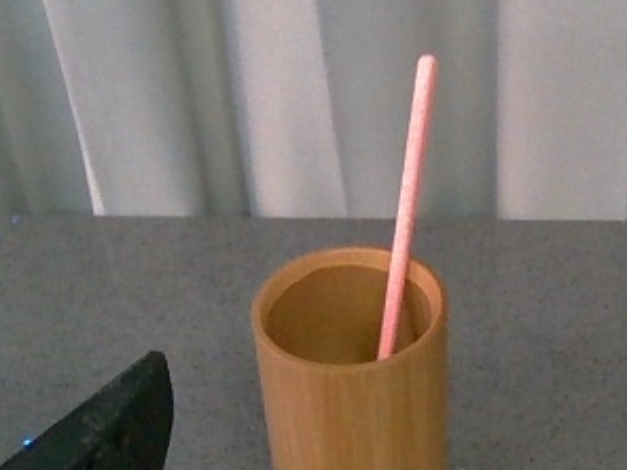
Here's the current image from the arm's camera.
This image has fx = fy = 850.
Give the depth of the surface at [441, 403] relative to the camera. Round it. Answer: 36 centimetres
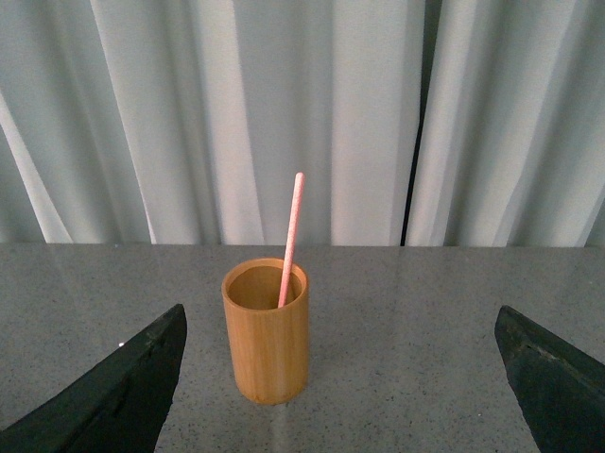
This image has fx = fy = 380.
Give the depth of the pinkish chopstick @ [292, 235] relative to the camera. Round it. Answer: 37 centimetres
